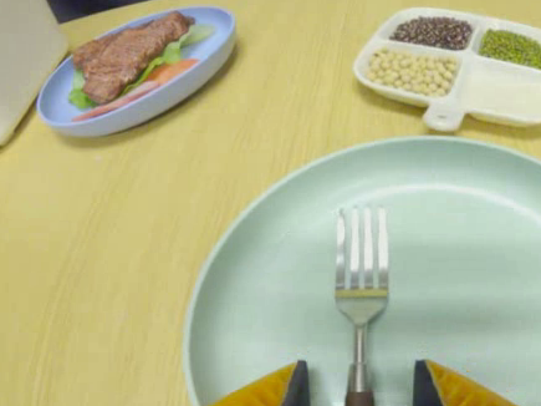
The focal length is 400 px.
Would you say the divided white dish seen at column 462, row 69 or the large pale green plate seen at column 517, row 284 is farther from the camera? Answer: Comparing the divided white dish seen at column 462, row 69 with the large pale green plate seen at column 517, row 284, the object at greater depth is the divided white dish.
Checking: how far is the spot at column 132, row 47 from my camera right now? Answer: The depth at the spot at column 132, row 47 is 0.330 m.
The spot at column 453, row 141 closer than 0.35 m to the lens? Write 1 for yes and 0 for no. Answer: 1
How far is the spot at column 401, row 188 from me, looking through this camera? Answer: In this image, the depth of the spot at column 401, row 188 is roughly 0.196 m.
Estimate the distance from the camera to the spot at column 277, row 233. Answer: The depth of the spot at column 277, row 233 is 0.187 m.
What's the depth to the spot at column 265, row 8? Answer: The distance from the camera to the spot at column 265, row 8 is 0.430 m.
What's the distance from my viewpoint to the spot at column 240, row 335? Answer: From the viewpoint of this photo, the spot at column 240, row 335 is 0.161 m away.
